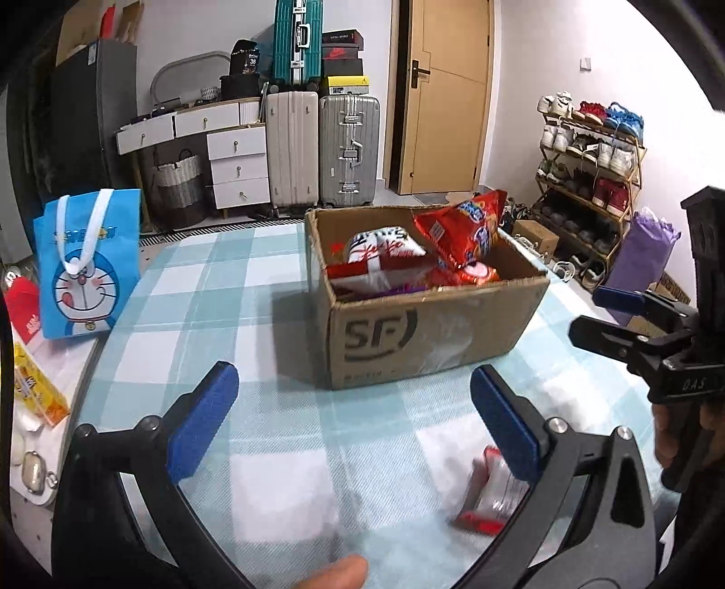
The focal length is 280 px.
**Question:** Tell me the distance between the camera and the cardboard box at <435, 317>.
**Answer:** Approximately 22.6cm.

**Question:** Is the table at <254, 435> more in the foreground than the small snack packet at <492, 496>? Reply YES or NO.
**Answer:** NO

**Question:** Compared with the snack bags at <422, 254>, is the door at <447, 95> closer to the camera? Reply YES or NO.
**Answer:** NO

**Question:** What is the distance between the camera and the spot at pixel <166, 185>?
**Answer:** The spot at pixel <166, 185> sits about 156.7cm away.

